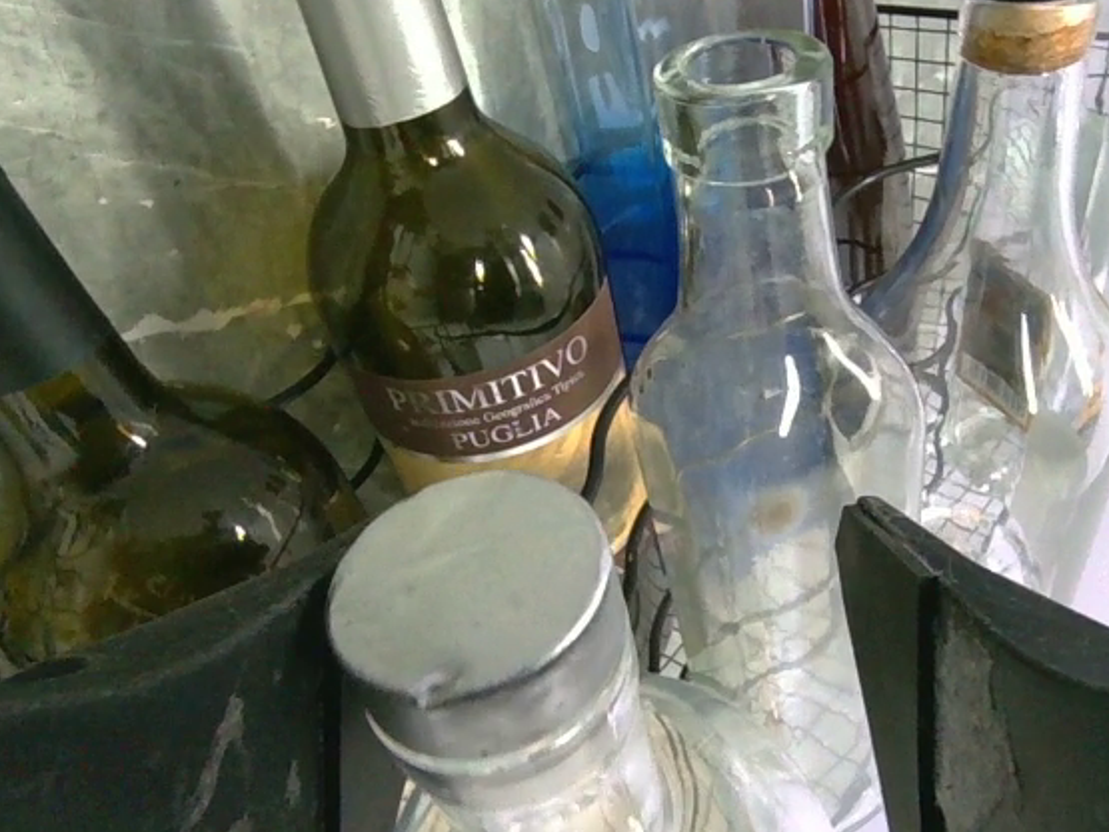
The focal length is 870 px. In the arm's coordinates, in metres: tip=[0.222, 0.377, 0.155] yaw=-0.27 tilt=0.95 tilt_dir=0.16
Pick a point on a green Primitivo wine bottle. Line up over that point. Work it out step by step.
Green Primitivo wine bottle: pixel (458, 309)
Where the gripper would land: (228, 301)
Error right in the picture: about 0.020 m
Error up in the picture: about 0.011 m
Picture right, in the arm's axes = (cos(yaw), sin(yaw)) = (cos(-0.27), sin(-0.27)) = (0.964, -0.267)
Picture up, in the arm's axes = (-sin(yaw), cos(yaw)) = (0.267, 0.964)
Move = error right * picture right + error up * picture up = 0.020 * (0.964, -0.267) + 0.011 * (0.267, 0.964) = (0.022, 0.005) m
Target = tip + move = (0.222, 0.377) + (0.022, 0.005) = (0.244, 0.382) m
Distance to move = sqrt(0.022^2 + 0.005^2) = 0.023 m
Already lined up (within 0.02 m)? 0.023 >= 0.02, so no
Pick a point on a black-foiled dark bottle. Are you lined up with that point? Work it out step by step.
Black-foiled dark bottle: pixel (36, 369)
Where the gripper would land: (228, 301)
Error right in the picture: about -0.057 m
Error up in the picture: about 0.023 m (measured parallel to the ground, though from here the point appears below the landing spot)
Picture right, in the arm's axes = (cos(yaw), sin(yaw)) = (cos(-0.27), sin(-0.27)) = (0.964, -0.267)
Picture up, in the arm's axes = (-sin(yaw), cos(yaw)) = (0.267, 0.964)
Move = error right * picture right + error up * picture up = -0.057 * (0.964, -0.267) + 0.023 * (0.267, 0.964) = (-0.049, 0.037) m
Target = tip + move = (0.222, 0.377) + (-0.049, 0.037) = (0.173, 0.414) m
Distance to move = sqrt((-0.049)^2 + 0.037^2) = 0.061 m
Lined up (within 0.02 m)? 0.061 >= 0.02, so no
